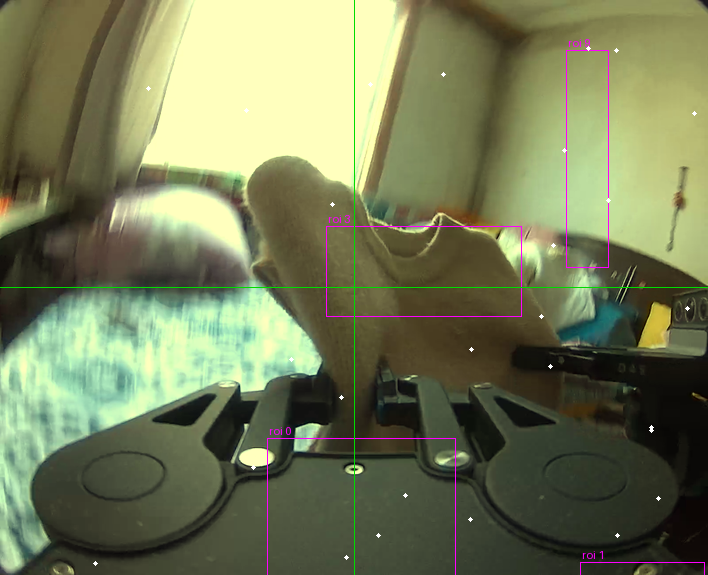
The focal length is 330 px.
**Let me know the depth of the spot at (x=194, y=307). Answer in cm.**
95

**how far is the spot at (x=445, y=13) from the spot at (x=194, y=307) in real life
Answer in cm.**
228

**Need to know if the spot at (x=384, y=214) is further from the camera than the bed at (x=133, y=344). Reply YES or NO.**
YES.

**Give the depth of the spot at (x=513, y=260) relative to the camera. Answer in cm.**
108

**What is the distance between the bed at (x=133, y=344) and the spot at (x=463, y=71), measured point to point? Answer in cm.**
231

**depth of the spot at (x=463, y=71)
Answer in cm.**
178

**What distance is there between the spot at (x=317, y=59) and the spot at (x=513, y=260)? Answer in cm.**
150

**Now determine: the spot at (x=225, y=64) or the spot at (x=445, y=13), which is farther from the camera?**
spot at (x=445, y=13)

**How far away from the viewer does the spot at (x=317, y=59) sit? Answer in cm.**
154

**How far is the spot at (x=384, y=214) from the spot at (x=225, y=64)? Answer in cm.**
126

